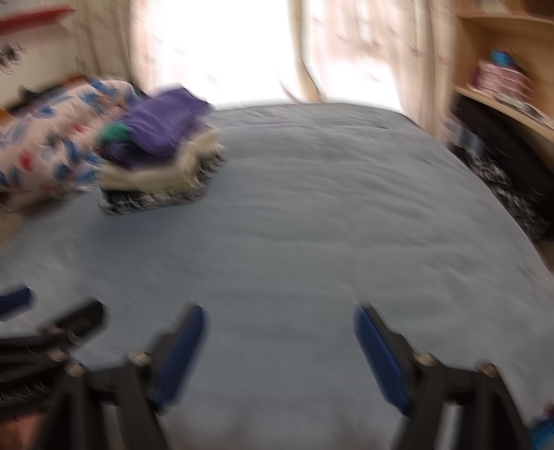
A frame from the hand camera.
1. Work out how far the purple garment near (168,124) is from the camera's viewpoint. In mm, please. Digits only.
369
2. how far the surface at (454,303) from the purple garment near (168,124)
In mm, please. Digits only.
487
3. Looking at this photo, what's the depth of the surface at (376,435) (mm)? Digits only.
117
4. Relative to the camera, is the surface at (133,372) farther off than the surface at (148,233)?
No
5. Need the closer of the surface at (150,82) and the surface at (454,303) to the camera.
surface at (454,303)
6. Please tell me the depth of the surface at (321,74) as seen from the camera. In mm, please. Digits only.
1131
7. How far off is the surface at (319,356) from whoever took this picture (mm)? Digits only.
179
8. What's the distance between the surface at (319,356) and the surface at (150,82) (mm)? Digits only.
1589
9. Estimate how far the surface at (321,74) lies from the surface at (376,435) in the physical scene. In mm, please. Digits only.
1413
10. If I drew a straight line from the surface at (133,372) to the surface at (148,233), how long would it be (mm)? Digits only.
309
